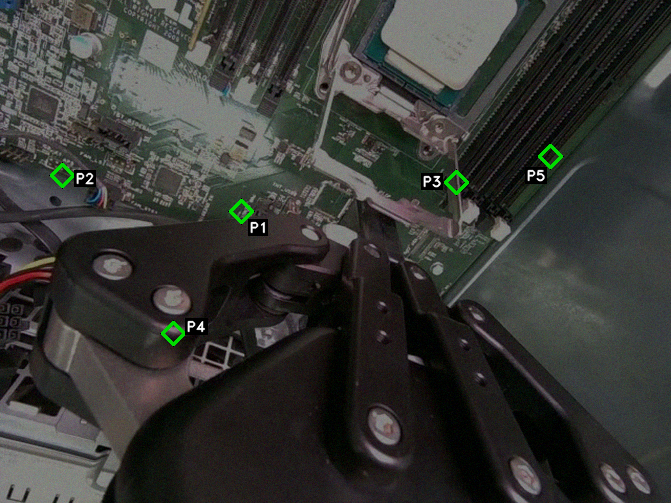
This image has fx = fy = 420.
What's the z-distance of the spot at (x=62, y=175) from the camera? approx. 0.194 meters
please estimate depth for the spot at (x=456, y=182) approx. 0.193 meters
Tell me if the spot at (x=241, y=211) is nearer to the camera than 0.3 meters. yes
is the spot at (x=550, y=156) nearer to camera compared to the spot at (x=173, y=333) no
